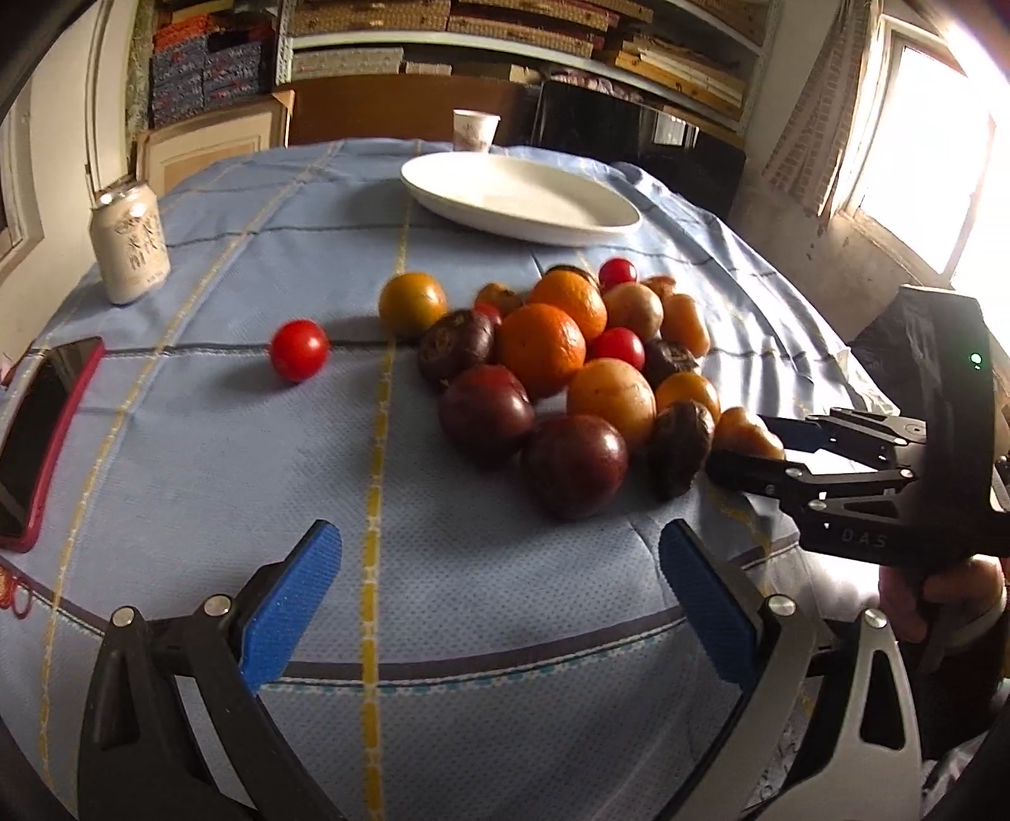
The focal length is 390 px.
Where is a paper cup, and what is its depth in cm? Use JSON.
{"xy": [475, 129], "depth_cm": 46.9}
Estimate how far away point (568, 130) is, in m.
1.078
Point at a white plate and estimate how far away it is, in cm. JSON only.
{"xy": [503, 195], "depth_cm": 40.0}
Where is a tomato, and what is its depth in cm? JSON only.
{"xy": [300, 348], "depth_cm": 16.2}
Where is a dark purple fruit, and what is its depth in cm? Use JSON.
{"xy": [573, 457], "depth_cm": 13.1}
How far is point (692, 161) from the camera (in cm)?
119.4
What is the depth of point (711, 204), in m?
1.332
